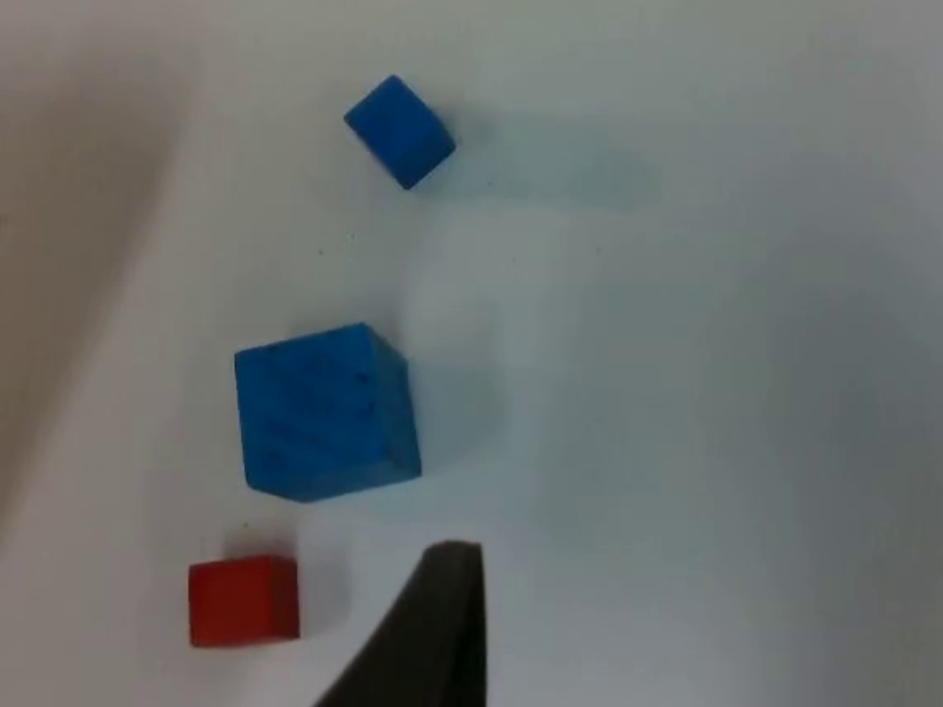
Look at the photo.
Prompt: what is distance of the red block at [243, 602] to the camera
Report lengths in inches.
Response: 13.9 in

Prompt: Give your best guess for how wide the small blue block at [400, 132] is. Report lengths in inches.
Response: 1.5 in

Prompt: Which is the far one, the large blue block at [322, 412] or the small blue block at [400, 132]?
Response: The small blue block

